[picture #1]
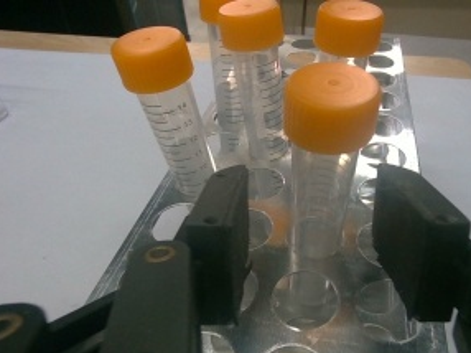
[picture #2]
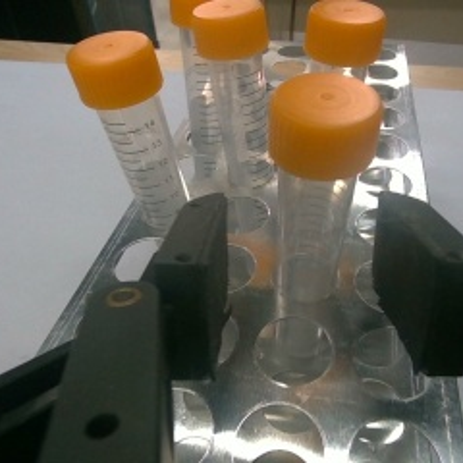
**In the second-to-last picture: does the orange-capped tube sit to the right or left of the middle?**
right

